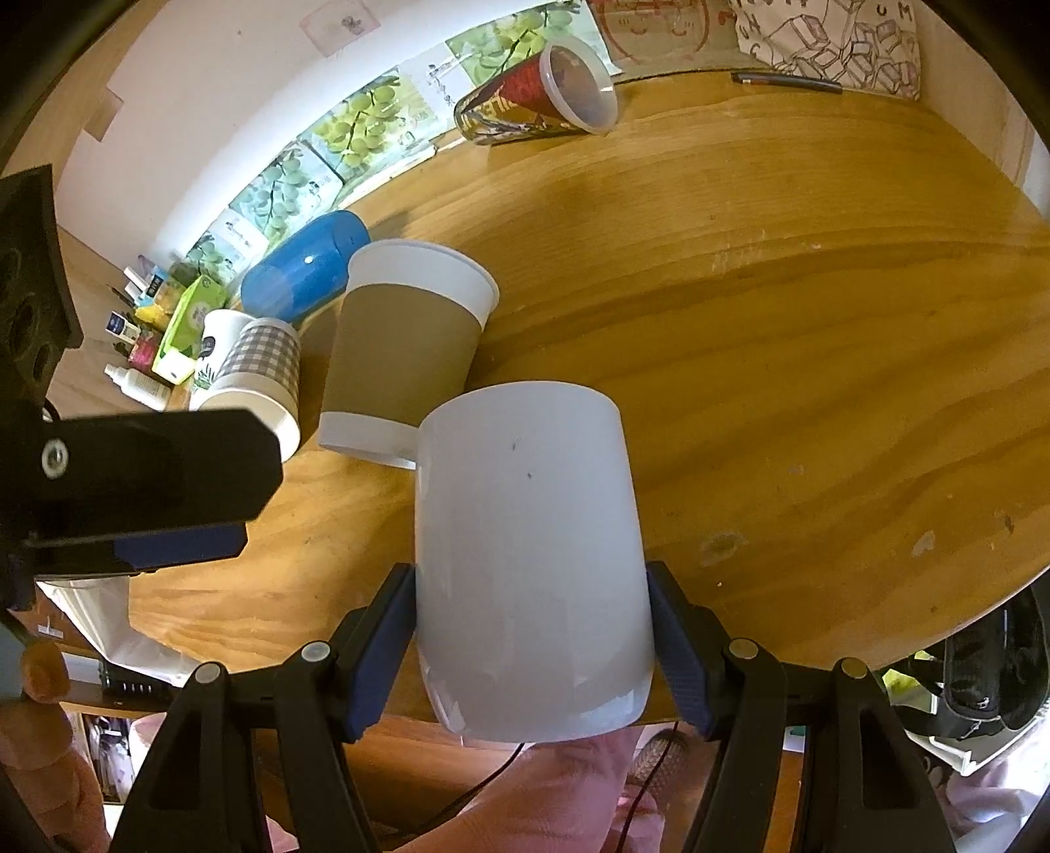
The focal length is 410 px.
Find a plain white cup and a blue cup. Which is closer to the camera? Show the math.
Plain white cup: at (530, 579), depth ≈ 8.5 cm
Blue cup: at (304, 273), depth ≈ 23.1 cm
Compare the depths: 8.5 < 23.1
Answer: plain white cup
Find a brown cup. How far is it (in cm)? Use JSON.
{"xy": [417, 306], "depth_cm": 13.5}
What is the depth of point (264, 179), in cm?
34.1
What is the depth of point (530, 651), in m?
0.081
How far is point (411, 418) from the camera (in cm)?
13.8
